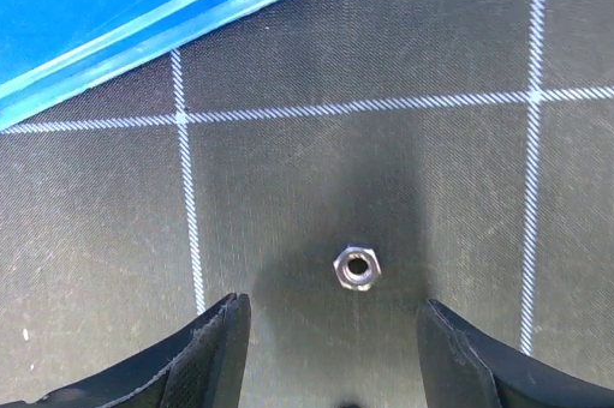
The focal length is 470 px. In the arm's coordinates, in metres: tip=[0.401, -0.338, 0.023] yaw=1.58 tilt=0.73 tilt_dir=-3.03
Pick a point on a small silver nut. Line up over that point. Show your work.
Small silver nut: pixel (358, 269)
Where the gripper would land: (334, 305)
Gap right in the picture ≈ 0.008 m
Gap up in the picture ≈ 0.013 m
Picture right, in the arm's axes = (cos(yaw), sin(yaw)) = (cos(1.58), sin(1.58)) = (-0.009, 1.000)
Picture up, in the arm's axes = (-sin(yaw), cos(yaw)) = (-1.000, -0.009)
Move = gap right × picture right + gap up × picture up = 0.008 × (-0.009, 1.000) + 0.013 × (-1.000, -0.009) = (-0.013, 0.008) m
New position = tip + move = (0.401, -0.338) + (-0.013, 0.008) = (0.388, -0.330) m
Length of the move = √((-0.013)² + 0.008²) = 0.015 m
Lined up already (within 0.02 m)? 0.015 < 0.02, so yes
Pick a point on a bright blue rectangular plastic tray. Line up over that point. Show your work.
Bright blue rectangular plastic tray: pixel (46, 30)
Where the gripper would land: (334, 305)
Gap right in the picture ≈ -0.089 m
Gap up in the picture ≈ 0.087 m
Picture right, in the arm's axes = (cos(yaw), sin(yaw)) = (cos(1.58), sin(1.58)) = (-0.009, 1.000)
Picture up, in the arm's axes = (-sin(yaw), cos(yaw)) = (-1.000, -0.009)
Move = gap right × picture right + gap up × picture up = -0.089 × (-0.009, 1.000) + 0.087 × (-1.000, -0.009) = (-0.086, -0.090) m
New position = tip + move = (0.401, -0.338) + (-0.086, -0.090) = (0.315, -0.428) m
Length of the move = √((-0.086)² + (-0.090)²) = 0.124 m
Lined up already (within 0.02 m)? 0.124 ≥ 0.02, so no
